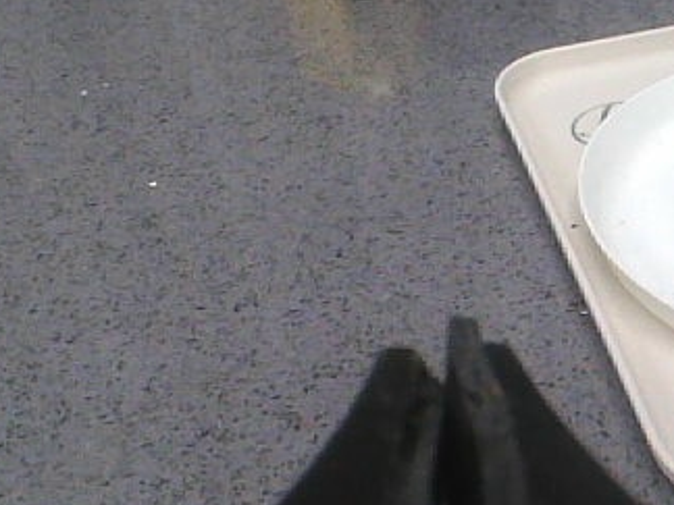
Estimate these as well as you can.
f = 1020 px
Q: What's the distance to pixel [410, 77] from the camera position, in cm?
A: 49.6 cm
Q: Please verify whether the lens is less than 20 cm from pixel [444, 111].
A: nope
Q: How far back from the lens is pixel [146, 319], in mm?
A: 387 mm
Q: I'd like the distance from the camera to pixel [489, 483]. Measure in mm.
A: 90 mm
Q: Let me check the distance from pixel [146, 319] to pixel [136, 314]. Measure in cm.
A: 0.5 cm
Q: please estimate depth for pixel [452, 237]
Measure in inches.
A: 15.5 in
